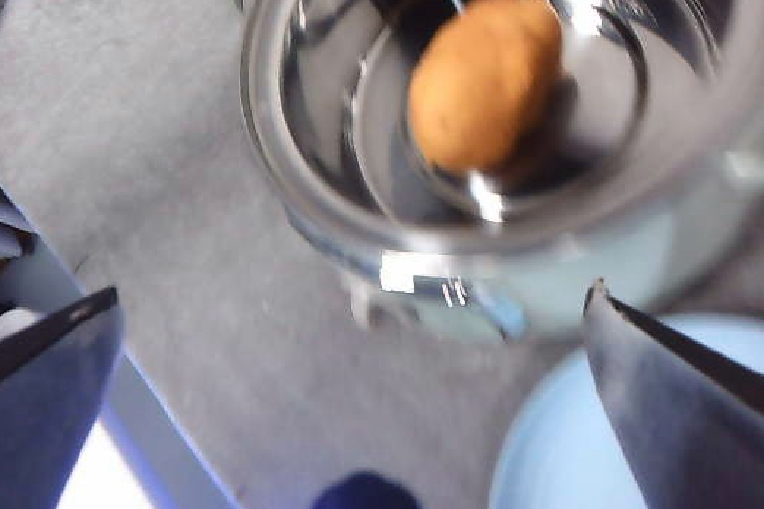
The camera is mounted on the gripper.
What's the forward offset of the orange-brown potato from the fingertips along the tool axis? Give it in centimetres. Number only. 19
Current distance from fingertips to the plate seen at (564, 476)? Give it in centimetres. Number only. 24
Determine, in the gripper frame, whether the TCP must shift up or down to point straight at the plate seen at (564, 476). down
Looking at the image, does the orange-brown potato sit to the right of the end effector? Yes
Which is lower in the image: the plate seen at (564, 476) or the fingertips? The plate seen at (564, 476)
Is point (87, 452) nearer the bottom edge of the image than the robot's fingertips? Yes
